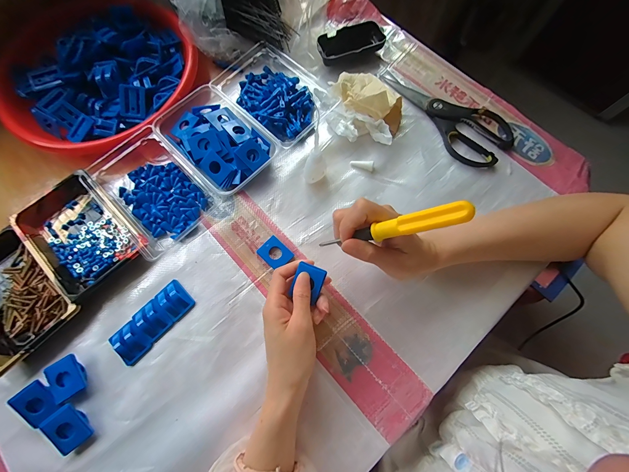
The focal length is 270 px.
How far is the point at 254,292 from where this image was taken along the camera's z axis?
1.143 ft

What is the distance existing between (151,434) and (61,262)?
246 millimetres

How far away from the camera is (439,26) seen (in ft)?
4.306

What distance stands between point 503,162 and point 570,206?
0.381 ft

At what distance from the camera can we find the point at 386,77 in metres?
0.443

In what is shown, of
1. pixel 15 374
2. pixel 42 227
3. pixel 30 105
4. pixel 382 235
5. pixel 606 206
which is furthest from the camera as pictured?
pixel 30 105

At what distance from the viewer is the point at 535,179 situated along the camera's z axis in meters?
0.395

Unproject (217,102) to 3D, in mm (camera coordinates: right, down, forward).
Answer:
(-146, -201, 404)

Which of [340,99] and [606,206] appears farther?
[340,99]

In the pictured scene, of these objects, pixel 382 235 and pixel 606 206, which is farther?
pixel 606 206

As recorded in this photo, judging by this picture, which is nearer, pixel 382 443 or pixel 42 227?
pixel 382 443

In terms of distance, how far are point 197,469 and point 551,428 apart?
34.7 centimetres

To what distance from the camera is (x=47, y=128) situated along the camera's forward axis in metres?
0.412

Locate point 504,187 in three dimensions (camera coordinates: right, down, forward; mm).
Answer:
(274, -70, 387)

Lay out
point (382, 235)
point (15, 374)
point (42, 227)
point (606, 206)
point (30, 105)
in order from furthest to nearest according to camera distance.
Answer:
point (30, 105) → point (42, 227) → point (15, 374) → point (606, 206) → point (382, 235)

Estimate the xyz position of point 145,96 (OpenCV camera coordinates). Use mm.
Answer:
(-257, -212, 408)

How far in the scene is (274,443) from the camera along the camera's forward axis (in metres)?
0.250

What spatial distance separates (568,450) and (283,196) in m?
0.381

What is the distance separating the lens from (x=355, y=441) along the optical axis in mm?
302

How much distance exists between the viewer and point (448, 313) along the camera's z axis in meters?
0.344

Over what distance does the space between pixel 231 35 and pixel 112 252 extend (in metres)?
0.379

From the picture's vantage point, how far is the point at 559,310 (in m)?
1.048

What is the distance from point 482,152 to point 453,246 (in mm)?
182
